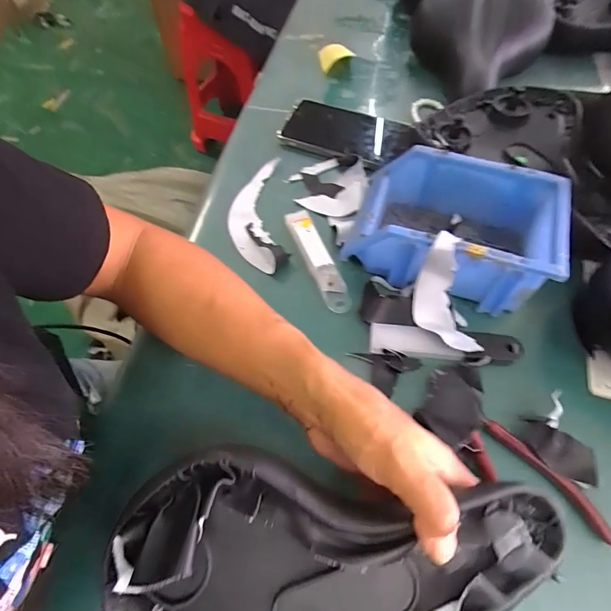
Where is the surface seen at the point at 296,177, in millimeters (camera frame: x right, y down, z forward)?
(-11, -154, 471)

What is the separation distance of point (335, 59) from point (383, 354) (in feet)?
1.67

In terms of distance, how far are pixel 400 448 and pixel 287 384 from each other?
81mm

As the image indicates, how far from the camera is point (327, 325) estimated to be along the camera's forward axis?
1.207ft

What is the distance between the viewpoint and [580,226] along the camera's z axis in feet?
1.25

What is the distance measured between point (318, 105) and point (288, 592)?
528mm

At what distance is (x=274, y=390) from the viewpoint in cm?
26.0

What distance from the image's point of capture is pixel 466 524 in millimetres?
211

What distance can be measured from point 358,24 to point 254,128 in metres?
0.42

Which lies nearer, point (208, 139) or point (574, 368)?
point (574, 368)

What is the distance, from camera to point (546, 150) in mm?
432

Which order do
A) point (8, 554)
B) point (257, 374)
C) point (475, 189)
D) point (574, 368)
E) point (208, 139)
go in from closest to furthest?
point (8, 554)
point (257, 374)
point (574, 368)
point (475, 189)
point (208, 139)

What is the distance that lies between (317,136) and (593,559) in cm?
48.5

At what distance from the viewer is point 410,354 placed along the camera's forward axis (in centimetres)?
34.5

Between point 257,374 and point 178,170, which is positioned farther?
point 178,170

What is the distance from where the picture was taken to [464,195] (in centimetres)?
40.7

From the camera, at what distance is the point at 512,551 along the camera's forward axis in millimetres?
202

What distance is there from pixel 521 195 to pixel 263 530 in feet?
1.22

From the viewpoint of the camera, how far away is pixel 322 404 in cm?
23.1

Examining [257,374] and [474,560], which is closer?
[474,560]

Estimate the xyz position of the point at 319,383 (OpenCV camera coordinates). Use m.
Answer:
(0.009, 0.047, 0.236)

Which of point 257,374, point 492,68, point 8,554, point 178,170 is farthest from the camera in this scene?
point 178,170

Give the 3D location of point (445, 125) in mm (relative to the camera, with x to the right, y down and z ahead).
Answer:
(158, -204, 443)
